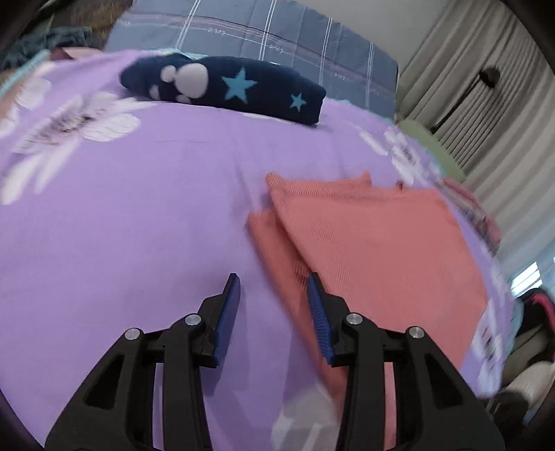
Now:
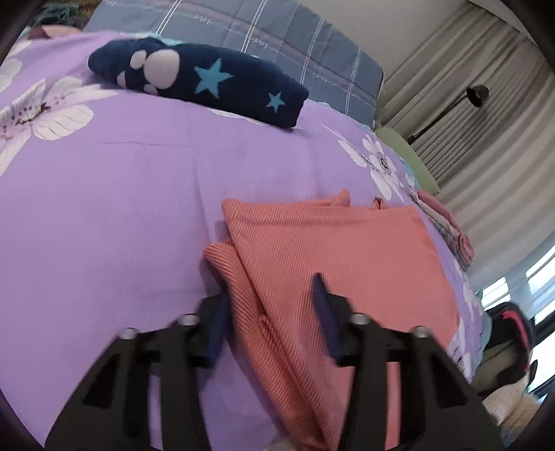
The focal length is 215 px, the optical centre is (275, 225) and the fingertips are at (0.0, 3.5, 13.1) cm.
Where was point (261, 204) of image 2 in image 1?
[297, 181]
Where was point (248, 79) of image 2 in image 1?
[271, 84]
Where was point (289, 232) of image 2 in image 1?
[321, 204]
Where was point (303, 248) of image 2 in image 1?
[334, 221]
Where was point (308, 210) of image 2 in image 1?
[336, 188]
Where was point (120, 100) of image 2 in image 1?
[159, 109]
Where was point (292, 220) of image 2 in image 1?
[323, 194]
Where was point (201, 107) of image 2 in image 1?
[232, 111]
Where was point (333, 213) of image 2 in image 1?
[358, 191]
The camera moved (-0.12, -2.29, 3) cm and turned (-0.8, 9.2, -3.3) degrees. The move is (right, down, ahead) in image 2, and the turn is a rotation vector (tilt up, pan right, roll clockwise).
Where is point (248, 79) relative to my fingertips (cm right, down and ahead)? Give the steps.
Match in image 1: (271, 84)
Lens distortion: too large to triangulate
Depth ≈ 23.2 cm
Right of the camera ≈ -3.5 cm
Down from the camera ≈ -19.2 cm
From the fingertips = (right, down, depth) - fingertips = (-3.5, -19.2, 23.2) - (0.0, 3.5, 13.1) = (-3.5, -22.7, 10.1) cm
If I closed now, would that point be between the fingertips? no
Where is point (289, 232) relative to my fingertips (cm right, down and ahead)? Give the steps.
Match in image 1: (321, 204)
Lens distortion: small
Corrected for the turn = (321, 204) rotated by (0.8, -9.2, 3.3) degrees = (287, 203)
Shift in y = 203 - 232 = -29 px
Pixels from centre = 203 - 225 = -22 px
Depth = (focal length × move down - pixels from centre × move ahead) / shift = (215 × (-2.29) - (-22) × 3) / (-29) = (-492.35 - (-66)) / (-29) = -426.35 / (-29) = 14.7 cm
Right of the camera = (x - centre x) × depth / focal length = (289 - 275) × 14.7 / 215 = 1.0 cm
Down from the camera = (y - centre y) × depth / focal length = (232 - 225) × 14.7 / 215 = 0.5 cm
From the fingertips = (right, down, depth) - fingertips = (1.0, 0.5, 14.7) - (0.0, 3.5, 13.1) = (1.0, -3.0, 1.6) cm
If I closed now, would that point be between the fingertips? no
